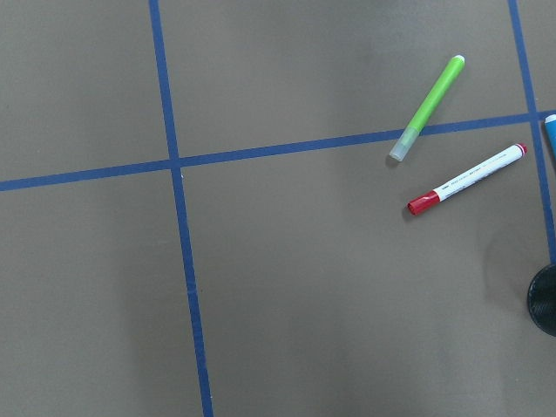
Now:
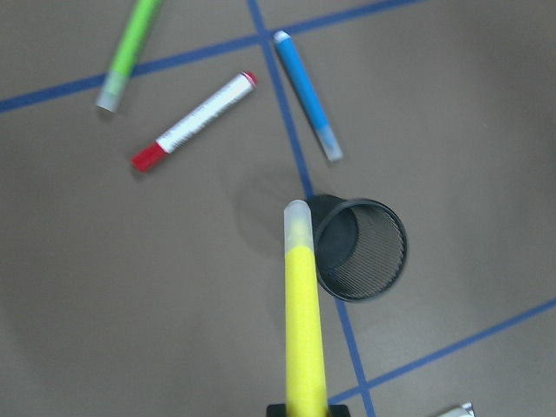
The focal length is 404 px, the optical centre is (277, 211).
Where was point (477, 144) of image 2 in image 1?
out of view
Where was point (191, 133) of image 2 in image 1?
[463, 187]
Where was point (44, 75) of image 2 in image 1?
[353, 124]
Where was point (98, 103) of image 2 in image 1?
[391, 152]
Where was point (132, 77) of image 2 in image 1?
[419, 135]
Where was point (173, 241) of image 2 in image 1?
[426, 279]
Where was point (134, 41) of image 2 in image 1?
[430, 107]
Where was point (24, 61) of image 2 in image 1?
[341, 112]
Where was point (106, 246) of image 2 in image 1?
[370, 272]
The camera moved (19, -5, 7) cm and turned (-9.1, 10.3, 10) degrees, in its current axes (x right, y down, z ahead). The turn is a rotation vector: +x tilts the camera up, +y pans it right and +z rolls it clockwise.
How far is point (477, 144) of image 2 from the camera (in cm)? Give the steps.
In image 1: out of view, so can't triangulate
Depth by eye ≈ 47.1 cm
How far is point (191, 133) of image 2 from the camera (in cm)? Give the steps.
In image 1: (463, 187)
Lens distortion: small
With the camera's turn undone = (463, 187) rotated by (9.1, -10.3, -10) degrees = (373, 100)
Parallax in x = 373 - 191 = 182 px
Pixels from centre = 373 - 277 = 96 px
Depth = (focal length × move right - pixels from centre × move ahead) / parallax = (404 × 19 - 96 × 7) / 182 = (7676 - 672) / 182 = 7004 / 182 = 38.5 cm
